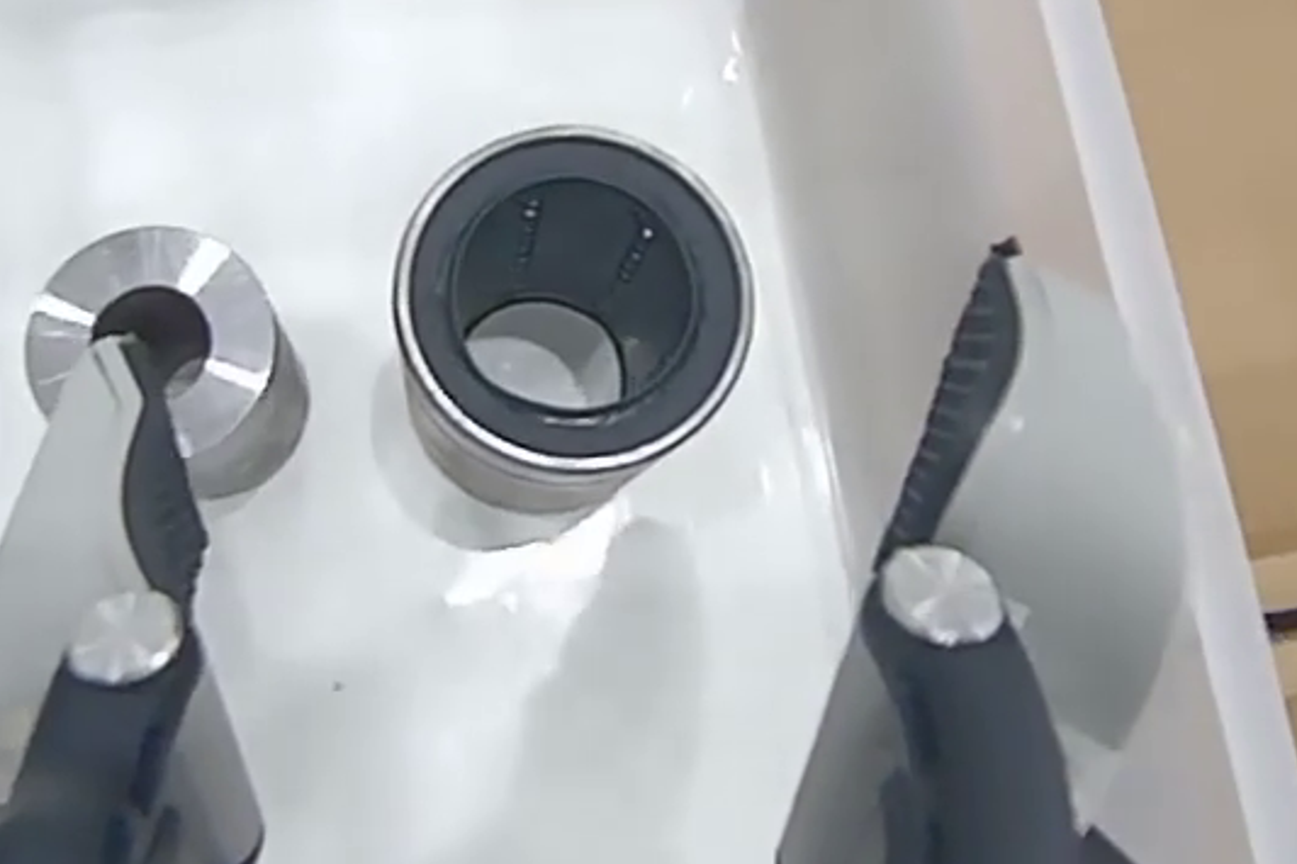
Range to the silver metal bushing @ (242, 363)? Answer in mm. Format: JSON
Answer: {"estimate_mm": 177}
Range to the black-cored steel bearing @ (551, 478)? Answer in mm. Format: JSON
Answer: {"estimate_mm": 170}
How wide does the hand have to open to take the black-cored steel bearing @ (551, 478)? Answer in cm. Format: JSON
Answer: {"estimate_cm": 5.3}
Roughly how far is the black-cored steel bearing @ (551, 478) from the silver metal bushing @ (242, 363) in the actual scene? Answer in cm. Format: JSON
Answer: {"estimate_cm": 5.0}
